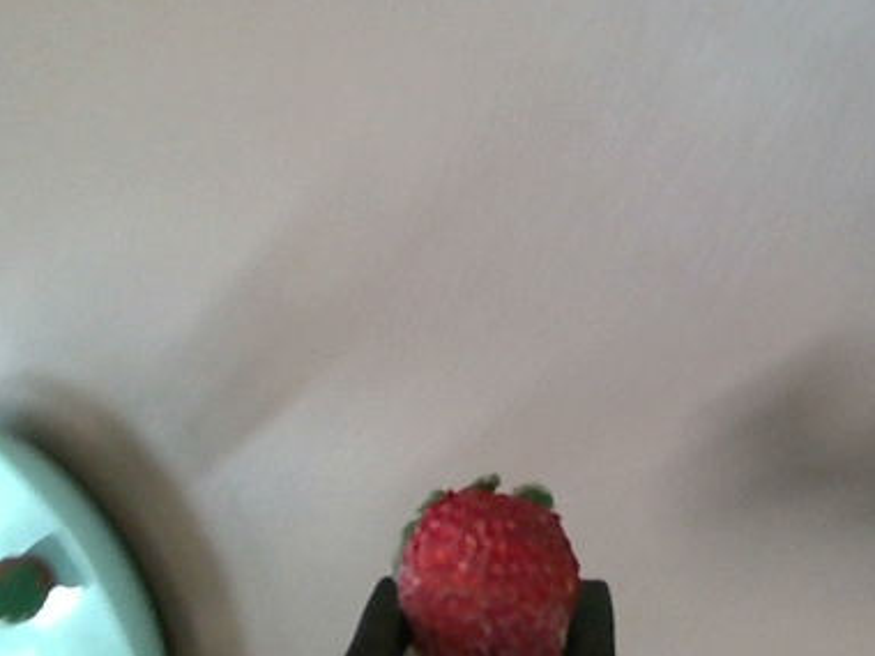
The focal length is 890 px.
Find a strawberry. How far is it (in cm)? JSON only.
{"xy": [487, 592], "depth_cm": 13.5}
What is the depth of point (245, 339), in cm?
30.8
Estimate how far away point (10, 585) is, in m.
0.405
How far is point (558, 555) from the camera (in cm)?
14.4
